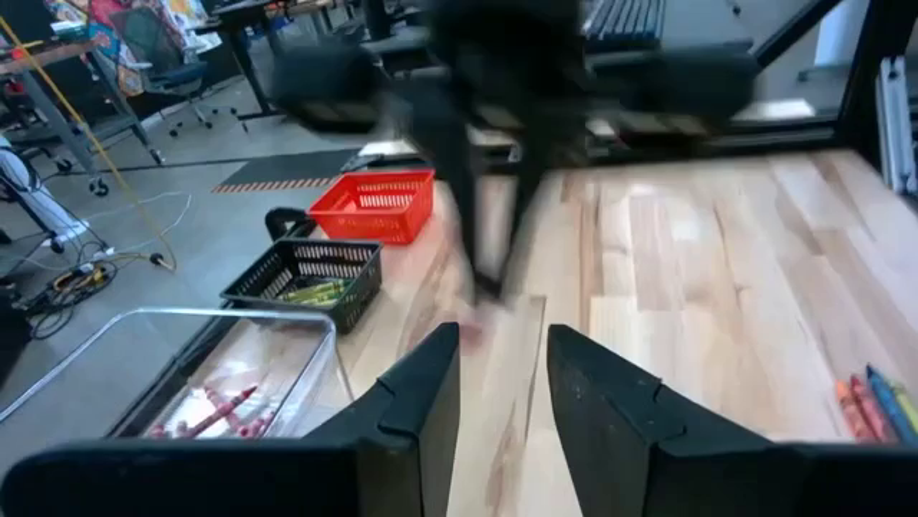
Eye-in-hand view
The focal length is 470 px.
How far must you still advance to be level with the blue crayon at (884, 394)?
17.4 centimetres

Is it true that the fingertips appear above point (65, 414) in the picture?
Yes

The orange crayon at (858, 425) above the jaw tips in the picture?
No

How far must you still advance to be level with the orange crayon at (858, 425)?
15.7 centimetres

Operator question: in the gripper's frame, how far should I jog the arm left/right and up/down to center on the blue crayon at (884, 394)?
Right by 28.1 centimetres and down by 13.9 centimetres

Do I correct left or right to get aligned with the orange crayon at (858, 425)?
Right

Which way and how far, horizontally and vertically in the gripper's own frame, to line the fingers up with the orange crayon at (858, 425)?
Right by 25.4 centimetres and down by 15.2 centimetres

